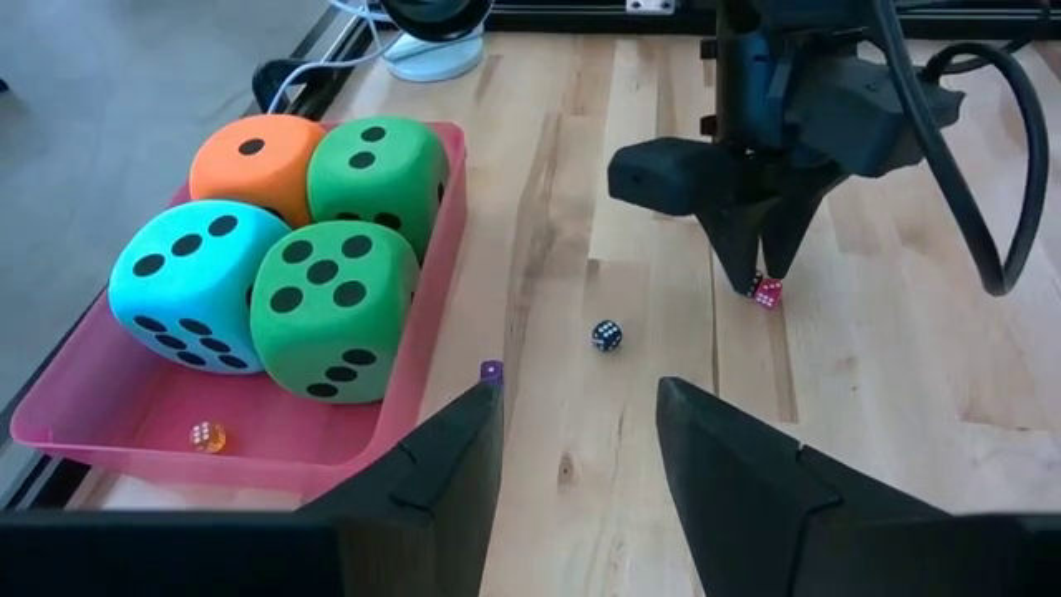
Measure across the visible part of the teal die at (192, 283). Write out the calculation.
Physical size ≈ 10.0 cm
Opposite edges: (176, 361), (211, 199)
Apparent size = sqrt((211 - 176)^2 + (361 - 199)^2) = 166 px
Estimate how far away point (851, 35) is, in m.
0.244
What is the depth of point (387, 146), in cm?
34.4
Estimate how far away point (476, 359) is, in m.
0.340
